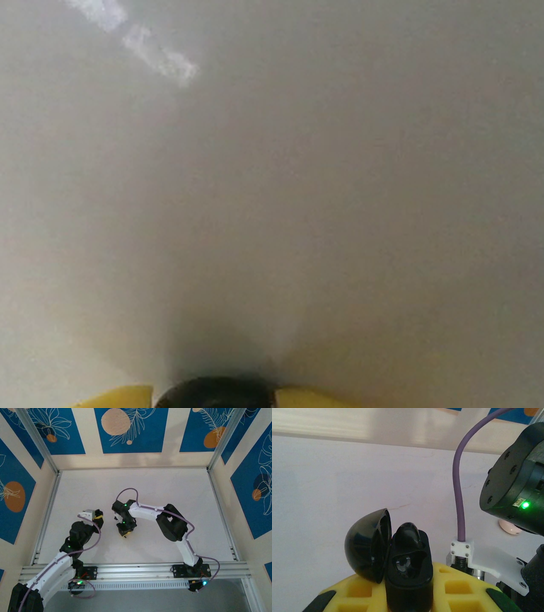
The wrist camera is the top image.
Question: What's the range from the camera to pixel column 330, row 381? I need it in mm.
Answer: 87 millimeters

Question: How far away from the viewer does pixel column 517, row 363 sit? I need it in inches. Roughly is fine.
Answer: 3 inches

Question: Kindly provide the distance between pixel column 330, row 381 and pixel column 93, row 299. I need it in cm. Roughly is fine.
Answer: 3 centimeters

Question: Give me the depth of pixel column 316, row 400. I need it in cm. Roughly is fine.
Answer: 9 centimeters

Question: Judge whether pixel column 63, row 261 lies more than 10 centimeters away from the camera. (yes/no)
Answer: no

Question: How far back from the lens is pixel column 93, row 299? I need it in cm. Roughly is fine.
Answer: 9 centimeters

